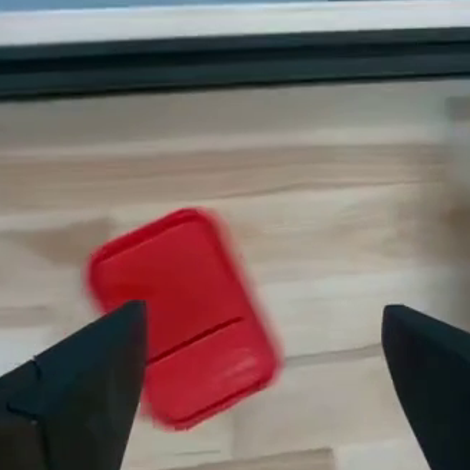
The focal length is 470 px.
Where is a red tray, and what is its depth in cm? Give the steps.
Location: (165, 265)
Endpoints: (140, 228), (226, 408)
Span in pixels = sqrt((226 - 140)**2 + (408 - 228)**2) = 199 px
Physical span ~ 6.4 cm
Distance from the camera = focal length * physical span / span in pixels = 470 * 6.4 / 199 = 15.1 cm
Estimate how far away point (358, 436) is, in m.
0.239
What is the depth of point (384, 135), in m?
0.237
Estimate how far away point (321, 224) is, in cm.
23.4
